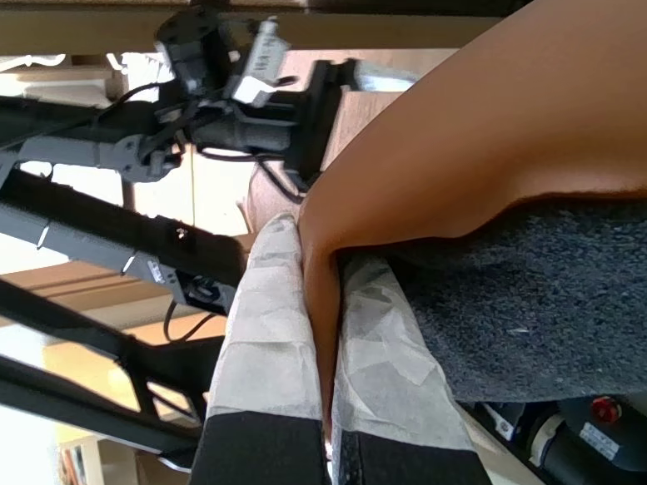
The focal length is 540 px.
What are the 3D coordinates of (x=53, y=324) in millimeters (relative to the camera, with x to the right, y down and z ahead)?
(-137, 41, 257)

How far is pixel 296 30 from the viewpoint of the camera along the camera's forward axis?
665 mm

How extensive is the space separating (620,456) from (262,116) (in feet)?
1.603

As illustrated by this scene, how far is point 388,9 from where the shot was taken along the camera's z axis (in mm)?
740

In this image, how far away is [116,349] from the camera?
0.294m

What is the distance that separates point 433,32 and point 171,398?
62.6cm

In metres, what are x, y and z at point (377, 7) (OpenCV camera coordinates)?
(0.069, -0.311, 0.735)

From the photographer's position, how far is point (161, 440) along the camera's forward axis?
244 millimetres

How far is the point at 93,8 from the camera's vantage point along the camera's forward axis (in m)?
0.531

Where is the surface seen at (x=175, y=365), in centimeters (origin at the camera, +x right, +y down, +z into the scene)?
(-9.1, 7.5, 31.8)

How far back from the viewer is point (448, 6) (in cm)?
79.8

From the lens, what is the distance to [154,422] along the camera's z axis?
241 mm

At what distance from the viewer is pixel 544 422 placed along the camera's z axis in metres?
0.667

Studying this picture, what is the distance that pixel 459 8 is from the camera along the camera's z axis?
0.806 metres
